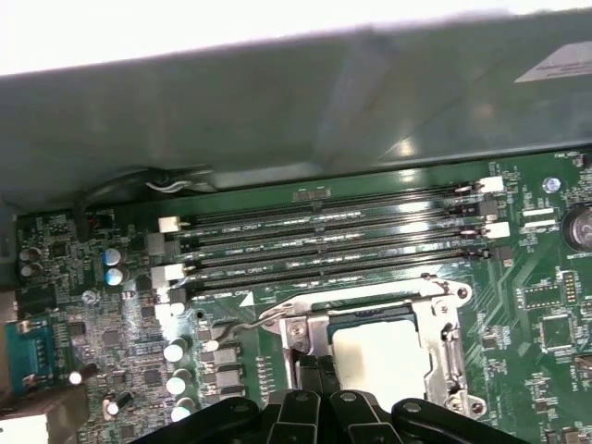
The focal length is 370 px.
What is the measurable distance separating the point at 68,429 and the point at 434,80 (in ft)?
0.62

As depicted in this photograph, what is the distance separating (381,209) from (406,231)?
0.02 m

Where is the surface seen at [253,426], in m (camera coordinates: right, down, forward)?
(-0.012, 0.055, 0.100)

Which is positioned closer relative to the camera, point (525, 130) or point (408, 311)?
point (525, 130)

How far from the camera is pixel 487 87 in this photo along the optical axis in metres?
0.08

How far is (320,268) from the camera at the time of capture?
0.17 meters

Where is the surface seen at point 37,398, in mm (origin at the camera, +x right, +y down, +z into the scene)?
(-112, 74, 156)

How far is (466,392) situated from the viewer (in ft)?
0.56

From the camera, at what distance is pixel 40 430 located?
14.2cm

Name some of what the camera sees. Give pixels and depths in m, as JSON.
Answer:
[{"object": "seated cpu", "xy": [376, 356], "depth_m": 0.167}, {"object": "cpu cover", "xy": [444, 342], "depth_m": 0.170}]

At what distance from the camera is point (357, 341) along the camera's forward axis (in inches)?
6.56

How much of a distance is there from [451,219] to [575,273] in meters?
0.07

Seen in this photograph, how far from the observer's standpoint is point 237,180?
0.17 metres

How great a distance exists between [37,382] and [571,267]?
259 mm

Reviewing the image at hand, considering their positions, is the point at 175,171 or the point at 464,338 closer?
the point at 175,171

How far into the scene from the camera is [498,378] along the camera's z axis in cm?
17.7

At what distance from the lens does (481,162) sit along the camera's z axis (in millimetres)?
178

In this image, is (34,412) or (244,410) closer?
(244,410)
